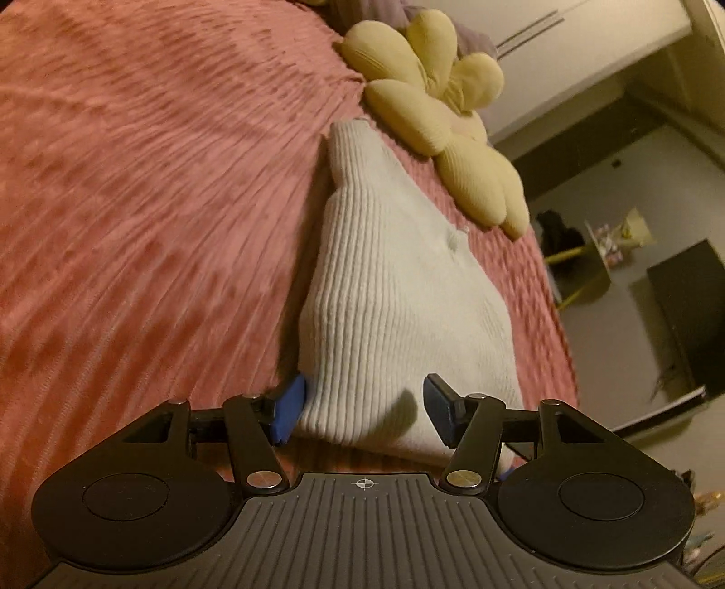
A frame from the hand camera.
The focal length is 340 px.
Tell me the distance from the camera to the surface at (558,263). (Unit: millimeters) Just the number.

2162

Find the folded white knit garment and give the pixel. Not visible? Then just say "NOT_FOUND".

(394,290)

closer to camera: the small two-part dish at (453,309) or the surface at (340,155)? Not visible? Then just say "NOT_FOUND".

NOT_FOUND

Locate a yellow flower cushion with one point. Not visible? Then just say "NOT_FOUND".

(435,113)

